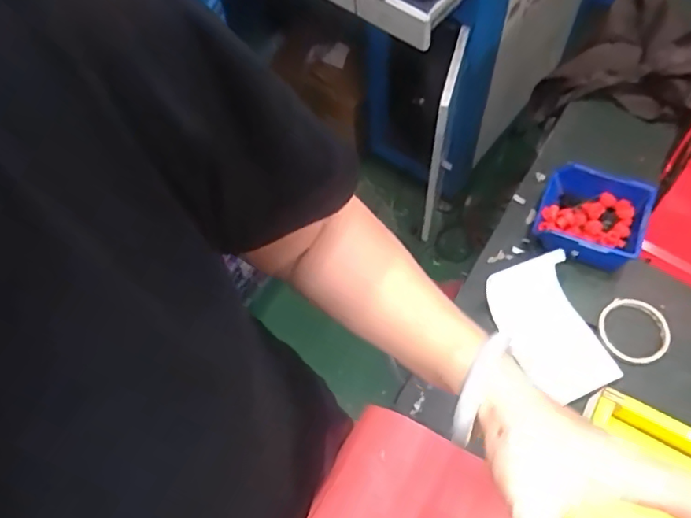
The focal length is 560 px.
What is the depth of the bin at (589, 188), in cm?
73.8
